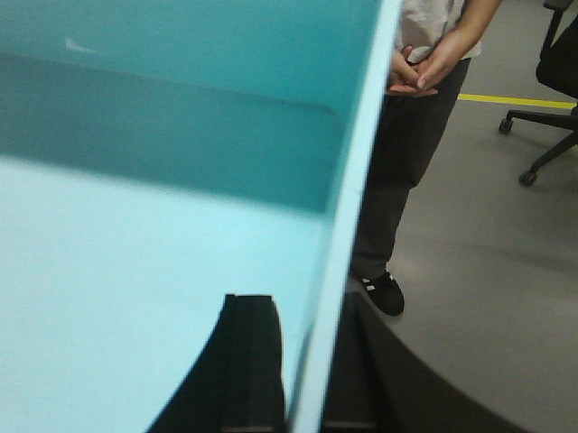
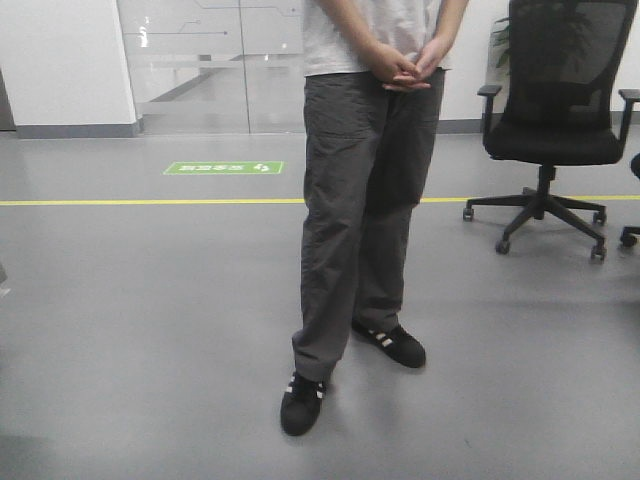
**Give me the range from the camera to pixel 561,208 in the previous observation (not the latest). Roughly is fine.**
~1.7 m

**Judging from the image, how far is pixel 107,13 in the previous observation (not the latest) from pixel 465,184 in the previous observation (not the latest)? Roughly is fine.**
~1.7 m

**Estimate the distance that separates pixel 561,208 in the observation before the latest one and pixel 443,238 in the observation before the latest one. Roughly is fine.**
~0.5 m

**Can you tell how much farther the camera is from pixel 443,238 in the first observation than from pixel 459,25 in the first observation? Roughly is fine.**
~0.8 m

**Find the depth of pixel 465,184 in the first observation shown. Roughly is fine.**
~1.8 m

